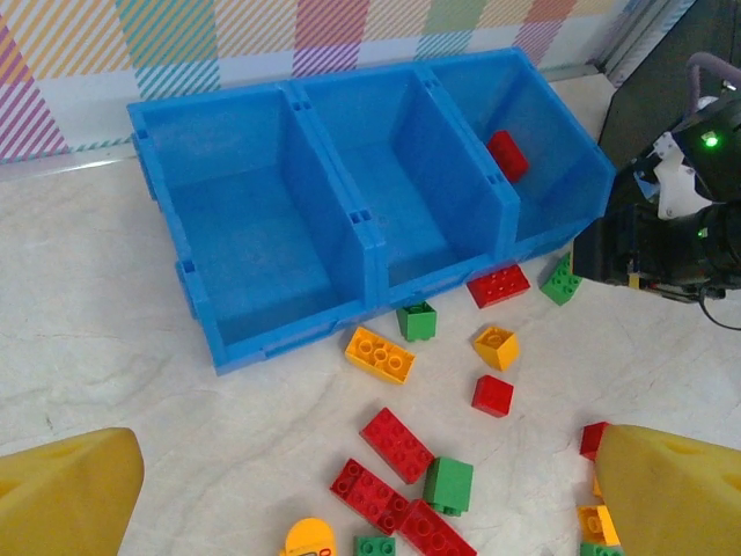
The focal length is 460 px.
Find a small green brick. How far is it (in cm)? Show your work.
Pixel: (448, 481)
Endpoints: (443, 513), (454, 460)
Apparent span = √((454 - 443)² + (513 - 460)²) = 54 px
True span ≈ 4.5 cm
Depth = focal length · true span / apparent span = 460 · 4.5 / 54 = 38.3 cm
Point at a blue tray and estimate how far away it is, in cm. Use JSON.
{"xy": [328, 202], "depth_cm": 42.2}
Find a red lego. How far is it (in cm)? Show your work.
Pixel: (395, 443)
Endpoints: (372, 419), (423, 473)
Apparent span = √((423 - 372)² + (473 - 419)²) = 74 px
True span ≈ 6.5 cm
Depth = focal length · true span / apparent span = 460 · 6.5 / 74 = 40.4 cm
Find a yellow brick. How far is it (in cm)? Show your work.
Pixel: (372, 352)
Endpoints: (349, 341), (408, 372)
Apparent span = √((408 - 349)² + (372 - 341)²) = 67 px
True span ≈ 6.4 cm
Depth = focal length · true span / apparent span = 460 · 6.4 / 67 = 43.9 cm
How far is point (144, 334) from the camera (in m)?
0.421
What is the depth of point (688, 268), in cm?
35.2
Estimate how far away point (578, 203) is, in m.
0.541
